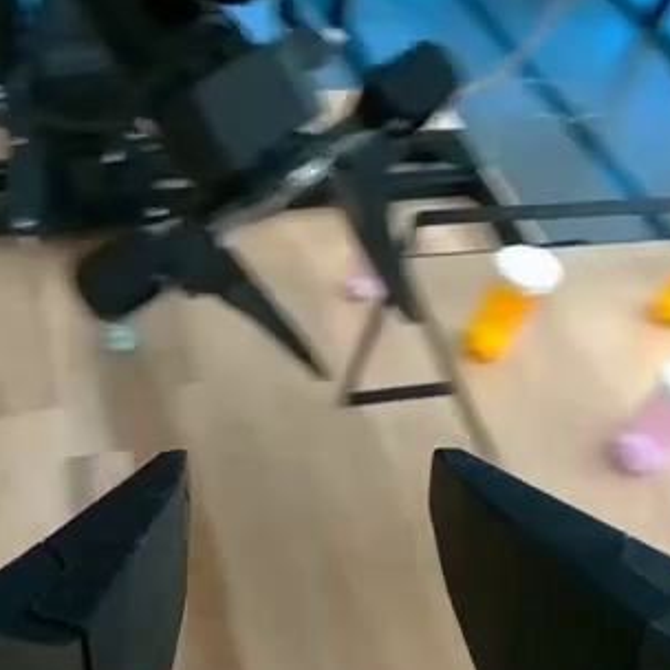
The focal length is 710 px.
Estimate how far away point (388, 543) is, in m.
0.462
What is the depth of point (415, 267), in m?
0.407
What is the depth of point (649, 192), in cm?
217.9
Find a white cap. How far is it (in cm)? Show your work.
Location: (527, 265)
Endpoints: (497, 261), (561, 277)
Size in the image = √((561 - 497)² + (277 - 261)²) = 66 px
True size ≈ 3.2 cm
Distance = focal length · true size / size in the image = 710 · 3.2 / 66 = 34.4 cm
